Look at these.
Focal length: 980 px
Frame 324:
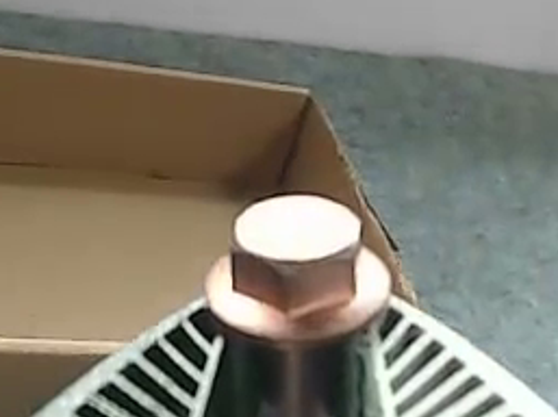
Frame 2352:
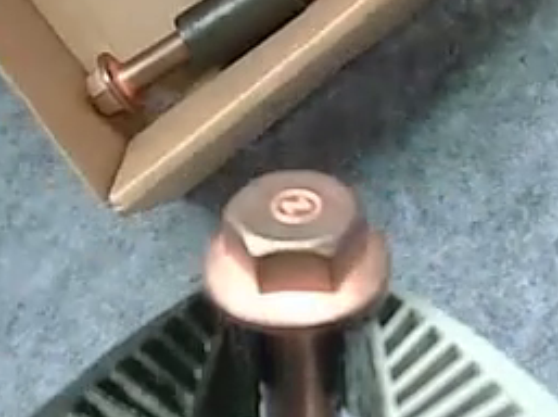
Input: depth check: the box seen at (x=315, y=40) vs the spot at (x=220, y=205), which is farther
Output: spot at (x=220, y=205)
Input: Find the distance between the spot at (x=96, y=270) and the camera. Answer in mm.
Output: 301
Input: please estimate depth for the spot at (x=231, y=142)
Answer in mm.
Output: 257
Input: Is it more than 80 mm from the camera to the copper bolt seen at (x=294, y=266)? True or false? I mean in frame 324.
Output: True
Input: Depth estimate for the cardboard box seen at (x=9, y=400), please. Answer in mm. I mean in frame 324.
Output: 262
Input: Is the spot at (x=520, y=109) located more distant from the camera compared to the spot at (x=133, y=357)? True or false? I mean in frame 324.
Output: True
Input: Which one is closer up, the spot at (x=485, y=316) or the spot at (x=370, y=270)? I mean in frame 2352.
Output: spot at (x=370, y=270)
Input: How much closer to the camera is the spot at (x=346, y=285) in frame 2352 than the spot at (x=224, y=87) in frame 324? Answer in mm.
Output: 290
